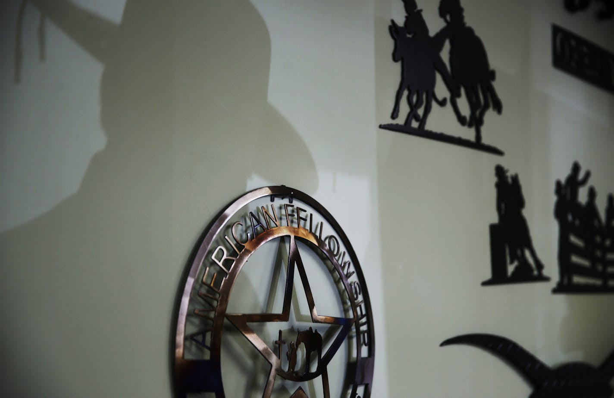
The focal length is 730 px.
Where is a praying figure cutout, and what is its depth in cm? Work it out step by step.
Pixel: (511, 237)
Endpoints: (499, 164), (516, 282)
Span in pixels = √((516 − 499)² + (282 − 164)²) = 119 px
Actual span ≈ 29.0 cm
Depth = focal length × actual span ÷ span in pixels = 730 × 29.0 ÷ 119 = 177.9 cm
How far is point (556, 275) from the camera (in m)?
1.900
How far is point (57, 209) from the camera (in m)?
1.147
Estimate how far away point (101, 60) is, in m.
1.194
